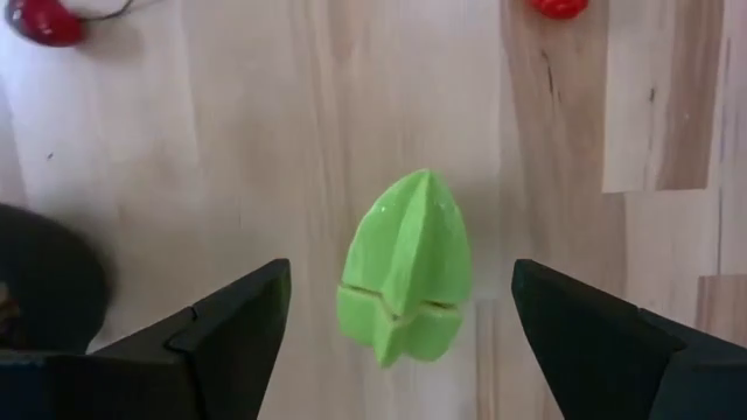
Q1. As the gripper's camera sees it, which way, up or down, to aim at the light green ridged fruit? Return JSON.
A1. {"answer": "down"}

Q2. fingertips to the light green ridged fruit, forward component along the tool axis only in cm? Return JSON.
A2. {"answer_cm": 2.3}

